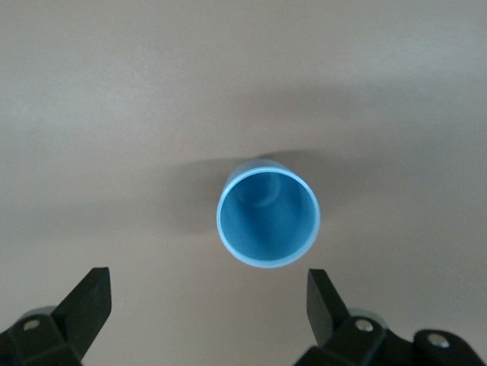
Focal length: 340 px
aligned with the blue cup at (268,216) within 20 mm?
No.
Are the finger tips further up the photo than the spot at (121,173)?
No.
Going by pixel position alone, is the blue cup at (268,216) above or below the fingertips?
Above.
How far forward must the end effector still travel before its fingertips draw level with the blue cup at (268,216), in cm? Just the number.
16.8
